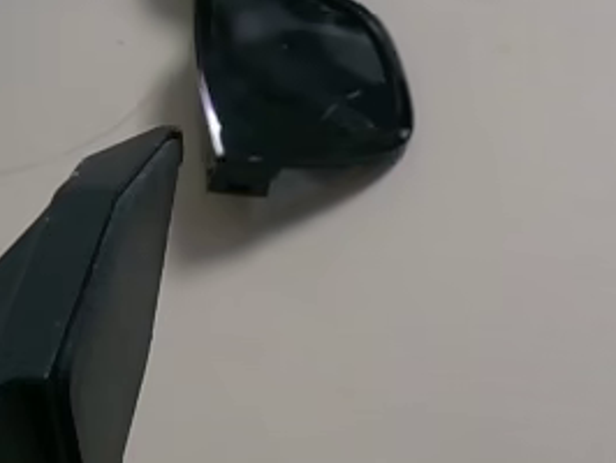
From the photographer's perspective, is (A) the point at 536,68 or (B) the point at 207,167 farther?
(A) the point at 536,68

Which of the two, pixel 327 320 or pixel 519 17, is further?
pixel 519 17

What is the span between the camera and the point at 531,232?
0.657 ft

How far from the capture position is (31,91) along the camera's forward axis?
0.229 metres

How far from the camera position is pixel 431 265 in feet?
0.642

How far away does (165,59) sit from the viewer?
9.27 inches

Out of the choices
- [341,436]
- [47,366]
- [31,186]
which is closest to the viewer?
[47,366]

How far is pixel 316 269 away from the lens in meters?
0.195

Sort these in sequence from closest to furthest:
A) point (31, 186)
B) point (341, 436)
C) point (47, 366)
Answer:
point (47, 366) → point (341, 436) → point (31, 186)

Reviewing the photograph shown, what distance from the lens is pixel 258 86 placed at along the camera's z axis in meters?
0.199

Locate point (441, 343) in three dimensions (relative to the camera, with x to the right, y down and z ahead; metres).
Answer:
(0.027, 0.022, 0.184)

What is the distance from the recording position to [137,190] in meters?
0.108

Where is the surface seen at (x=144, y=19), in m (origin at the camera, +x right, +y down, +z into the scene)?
(-0.044, -0.057, 0.245)

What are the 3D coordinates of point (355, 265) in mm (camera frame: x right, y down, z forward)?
(10, 7, 196)

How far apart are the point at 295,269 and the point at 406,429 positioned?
41 millimetres

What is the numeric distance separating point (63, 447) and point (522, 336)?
0.386 ft

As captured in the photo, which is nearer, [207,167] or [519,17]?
[207,167]

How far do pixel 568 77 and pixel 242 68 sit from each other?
0.283ft

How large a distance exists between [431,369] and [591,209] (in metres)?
0.055

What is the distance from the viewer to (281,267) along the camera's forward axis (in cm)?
19.6

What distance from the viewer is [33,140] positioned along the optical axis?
0.717 feet

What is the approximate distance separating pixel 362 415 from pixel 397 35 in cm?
10.8
